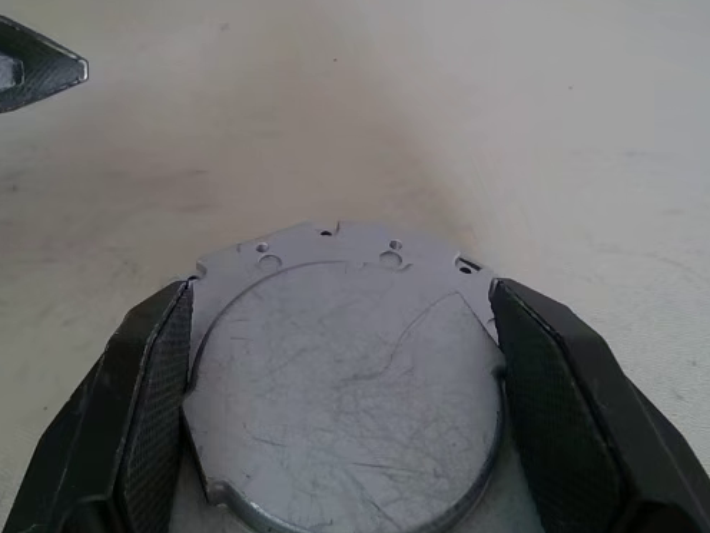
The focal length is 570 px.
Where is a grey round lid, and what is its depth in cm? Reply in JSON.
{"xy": [342, 409], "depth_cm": 8.7}
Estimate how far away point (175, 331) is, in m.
0.09
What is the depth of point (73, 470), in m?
0.06
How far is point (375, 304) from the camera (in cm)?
10.1
